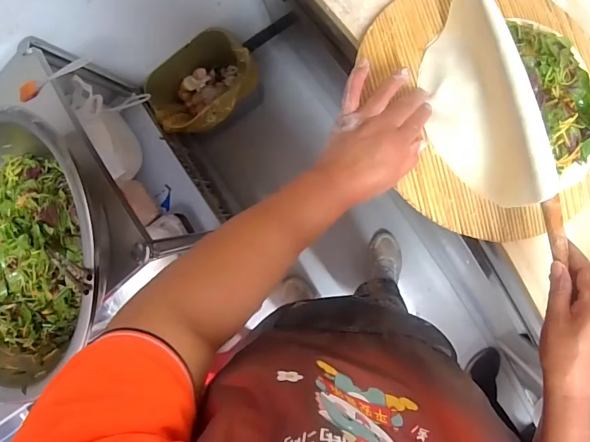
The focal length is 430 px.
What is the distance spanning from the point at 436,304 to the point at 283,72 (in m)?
0.928

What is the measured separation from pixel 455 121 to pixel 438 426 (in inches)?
13.43

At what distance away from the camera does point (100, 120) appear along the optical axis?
0.846 metres

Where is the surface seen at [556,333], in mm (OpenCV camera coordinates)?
(233, 93, 324)

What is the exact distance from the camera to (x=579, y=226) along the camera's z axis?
1.571 ft

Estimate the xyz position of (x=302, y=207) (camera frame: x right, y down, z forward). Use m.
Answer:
(0.007, -0.013, 0.424)

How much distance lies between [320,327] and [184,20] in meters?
0.895

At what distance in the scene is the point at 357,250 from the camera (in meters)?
1.320

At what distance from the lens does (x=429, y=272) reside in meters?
1.333

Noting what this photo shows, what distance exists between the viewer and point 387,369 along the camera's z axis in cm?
34.2

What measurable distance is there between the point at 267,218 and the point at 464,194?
24.8 centimetres

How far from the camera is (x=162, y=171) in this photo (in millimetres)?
1025

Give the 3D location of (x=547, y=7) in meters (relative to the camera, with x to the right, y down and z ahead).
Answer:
(0.335, -0.318, 0.477)

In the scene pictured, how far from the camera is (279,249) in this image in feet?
1.350

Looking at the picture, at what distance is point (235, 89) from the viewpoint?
3.545 feet

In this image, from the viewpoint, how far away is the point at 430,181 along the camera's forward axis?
19.64 inches
